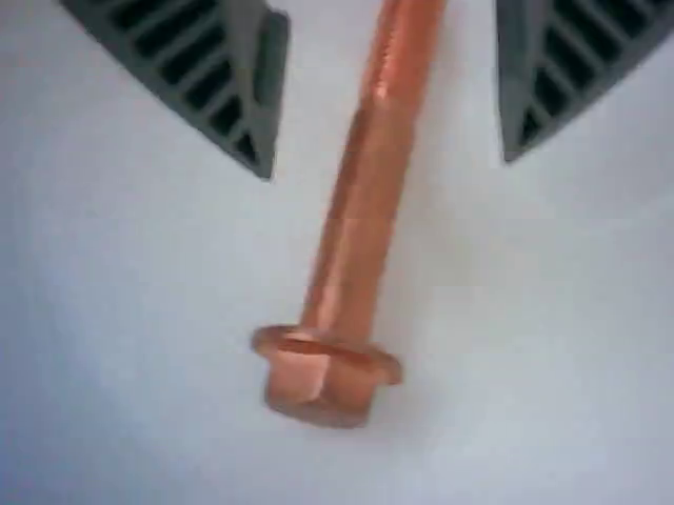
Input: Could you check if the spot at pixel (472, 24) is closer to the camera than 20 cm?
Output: Yes
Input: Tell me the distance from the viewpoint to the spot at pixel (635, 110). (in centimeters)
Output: Maybe 15.1 cm.
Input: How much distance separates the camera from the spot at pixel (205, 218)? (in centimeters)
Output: Estimated at 17.7 cm.
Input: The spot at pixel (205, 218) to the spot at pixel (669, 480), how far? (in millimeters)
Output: Around 198 mm.
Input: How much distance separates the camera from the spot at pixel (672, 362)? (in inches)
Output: Somewhere near 6.5 in.
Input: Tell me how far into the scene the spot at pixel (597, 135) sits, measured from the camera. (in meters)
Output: I'd say 0.154 m.
